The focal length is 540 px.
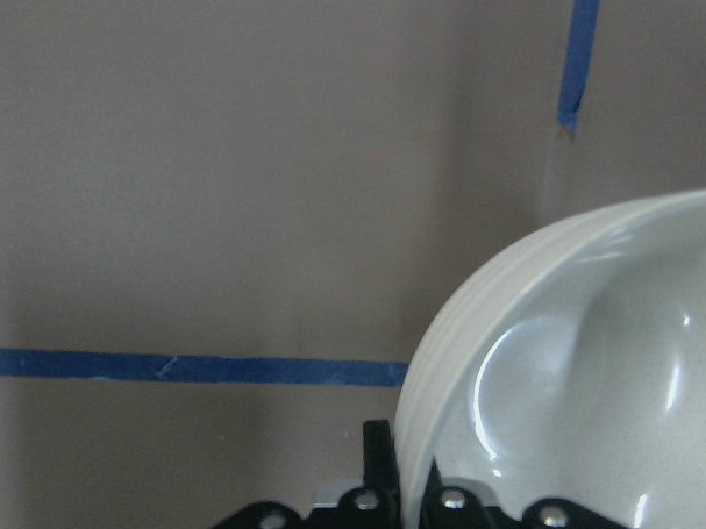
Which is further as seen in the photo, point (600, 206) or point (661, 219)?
point (600, 206)

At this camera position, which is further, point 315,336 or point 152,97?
point 315,336

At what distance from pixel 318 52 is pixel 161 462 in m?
0.157

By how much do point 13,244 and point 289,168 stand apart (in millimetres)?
95

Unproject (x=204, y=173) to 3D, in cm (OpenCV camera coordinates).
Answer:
(-5.1, -3.1, 18.4)

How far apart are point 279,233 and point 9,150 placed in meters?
0.091

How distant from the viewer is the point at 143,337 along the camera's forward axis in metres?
0.191

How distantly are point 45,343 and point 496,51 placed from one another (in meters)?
0.188

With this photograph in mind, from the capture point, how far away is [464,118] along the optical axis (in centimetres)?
19.4

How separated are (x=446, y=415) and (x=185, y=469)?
120 mm

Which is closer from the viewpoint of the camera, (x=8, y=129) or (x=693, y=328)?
(x=8, y=129)

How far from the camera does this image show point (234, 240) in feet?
0.622

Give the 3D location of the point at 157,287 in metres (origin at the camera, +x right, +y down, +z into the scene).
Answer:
(-0.068, 0.008, 0.189)

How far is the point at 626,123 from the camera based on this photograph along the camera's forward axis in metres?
0.203

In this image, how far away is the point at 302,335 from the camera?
0.652ft

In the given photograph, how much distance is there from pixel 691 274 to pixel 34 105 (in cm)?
22.8

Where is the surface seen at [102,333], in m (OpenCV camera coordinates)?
(-0.087, 0.024, 0.188)

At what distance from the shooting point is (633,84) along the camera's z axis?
200 millimetres

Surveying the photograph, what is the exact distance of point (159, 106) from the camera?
0.179m

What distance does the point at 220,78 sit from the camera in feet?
0.591

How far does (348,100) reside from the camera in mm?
187
